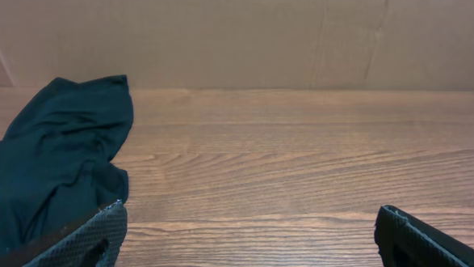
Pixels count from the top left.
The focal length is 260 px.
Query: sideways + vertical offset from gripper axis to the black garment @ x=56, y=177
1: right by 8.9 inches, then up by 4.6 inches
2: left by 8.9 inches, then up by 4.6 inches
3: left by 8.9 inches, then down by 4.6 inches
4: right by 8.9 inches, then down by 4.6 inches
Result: 3
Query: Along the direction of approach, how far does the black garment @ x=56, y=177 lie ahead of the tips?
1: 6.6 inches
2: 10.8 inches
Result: 1
